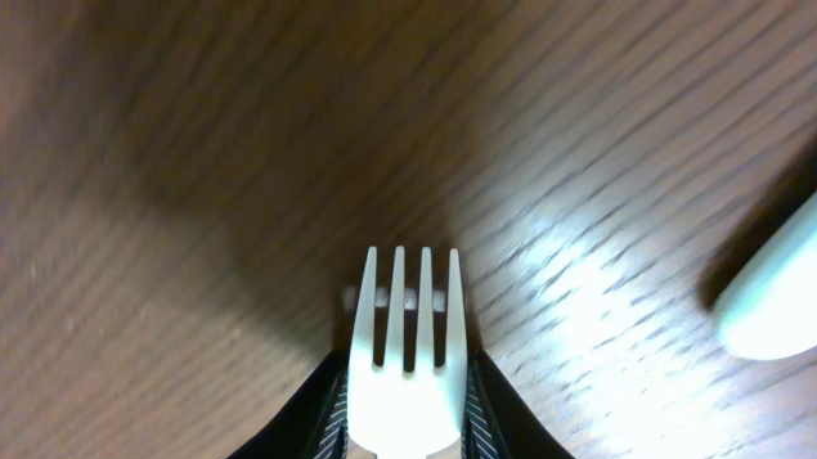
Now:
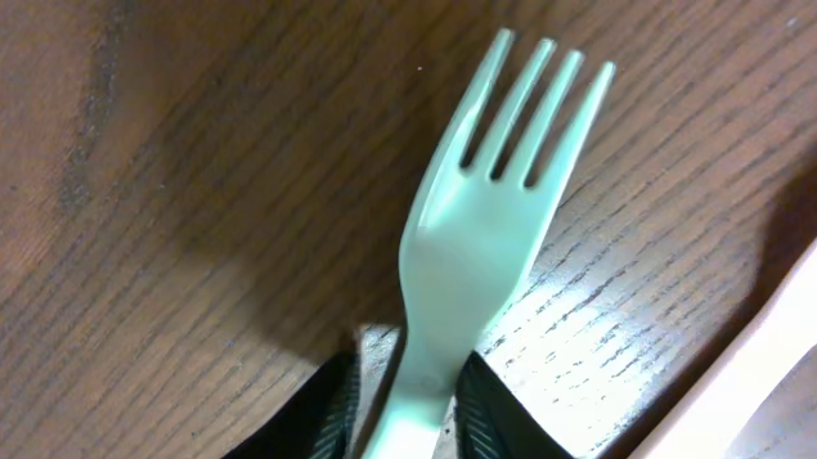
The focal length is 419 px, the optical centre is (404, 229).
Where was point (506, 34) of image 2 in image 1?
moved
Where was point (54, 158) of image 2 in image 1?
out of view
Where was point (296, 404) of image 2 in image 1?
on the gripper
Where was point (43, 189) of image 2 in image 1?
out of view
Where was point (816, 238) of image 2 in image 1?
out of view
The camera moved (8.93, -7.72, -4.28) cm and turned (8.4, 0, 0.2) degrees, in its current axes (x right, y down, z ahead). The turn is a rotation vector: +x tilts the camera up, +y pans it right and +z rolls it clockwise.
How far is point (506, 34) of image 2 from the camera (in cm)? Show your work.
Same point in image 1: it moved, so can't triangulate
Estimated depth ≈ 7.2 cm
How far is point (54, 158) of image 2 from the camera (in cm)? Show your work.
Same point in image 1: out of view, so can't triangulate
Estimated depth ≈ 8.3 cm
